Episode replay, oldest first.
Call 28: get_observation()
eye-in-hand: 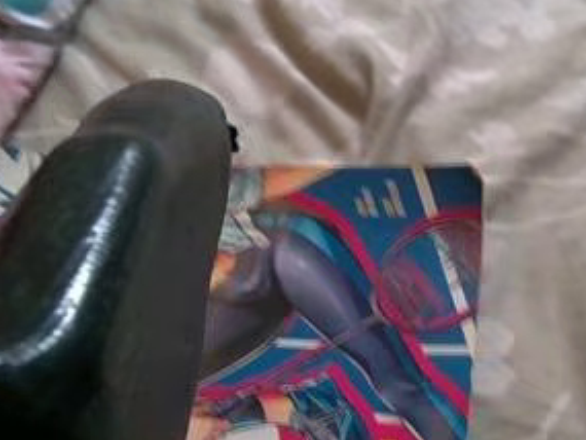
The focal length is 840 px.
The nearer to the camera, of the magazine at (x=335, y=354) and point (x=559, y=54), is the magazine at (x=335, y=354).
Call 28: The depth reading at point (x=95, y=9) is 432 millimeters.
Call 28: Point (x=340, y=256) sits 312 millimeters from the camera.
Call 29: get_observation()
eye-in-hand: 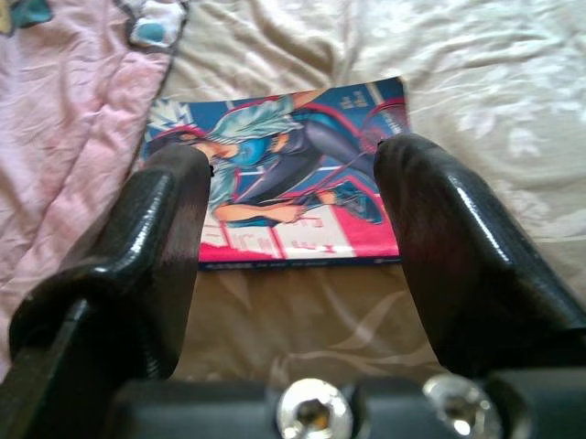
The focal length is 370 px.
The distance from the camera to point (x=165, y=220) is 61 millimeters.
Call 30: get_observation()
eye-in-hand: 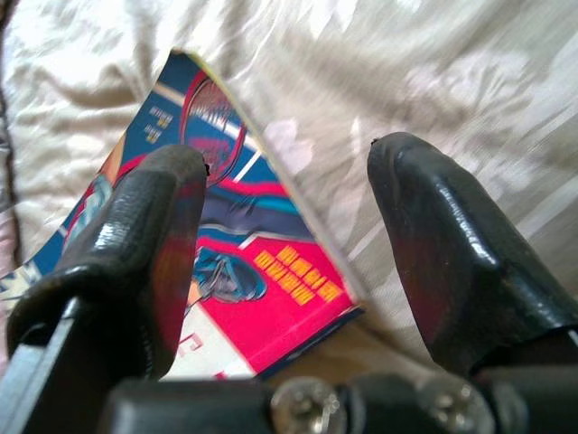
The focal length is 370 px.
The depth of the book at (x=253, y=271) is 143 millimeters.
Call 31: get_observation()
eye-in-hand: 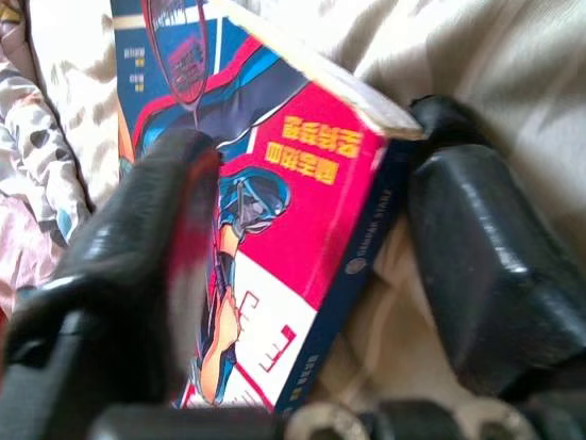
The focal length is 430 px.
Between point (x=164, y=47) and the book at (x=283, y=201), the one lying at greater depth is point (x=164, y=47).
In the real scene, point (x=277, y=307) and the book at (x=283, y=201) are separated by 31 millimeters, point to point.
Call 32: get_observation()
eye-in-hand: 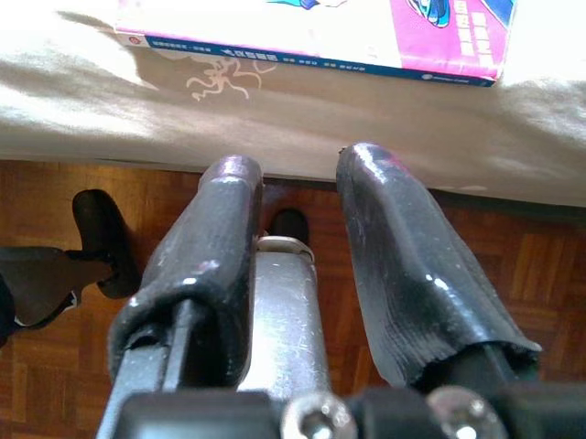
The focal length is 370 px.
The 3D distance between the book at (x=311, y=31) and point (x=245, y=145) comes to 88 millimeters.
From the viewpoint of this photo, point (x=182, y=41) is 221 millimeters away.
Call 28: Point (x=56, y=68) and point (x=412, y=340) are 228 millimeters apart.
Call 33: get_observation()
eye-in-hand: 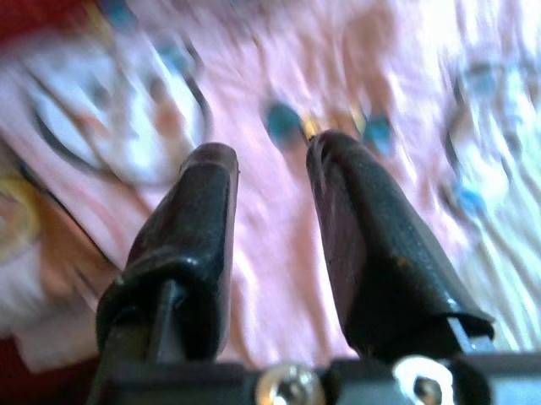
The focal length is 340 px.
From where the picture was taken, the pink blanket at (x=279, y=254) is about 302 millimeters away.
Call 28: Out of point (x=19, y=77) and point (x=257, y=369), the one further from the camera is point (x=19, y=77).
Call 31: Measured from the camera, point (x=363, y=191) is 88 millimeters away.
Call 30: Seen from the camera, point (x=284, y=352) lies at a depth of 130 millimeters.
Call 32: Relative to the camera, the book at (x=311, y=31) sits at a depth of 211 millimeters.
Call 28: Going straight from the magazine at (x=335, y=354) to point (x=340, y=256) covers 40 millimeters.
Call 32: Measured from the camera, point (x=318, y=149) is 259 millimeters away.
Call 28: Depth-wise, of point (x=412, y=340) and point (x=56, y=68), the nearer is point (x=412, y=340).
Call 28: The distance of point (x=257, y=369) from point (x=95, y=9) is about 228 millimeters.
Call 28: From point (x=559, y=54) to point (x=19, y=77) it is 251 millimeters.
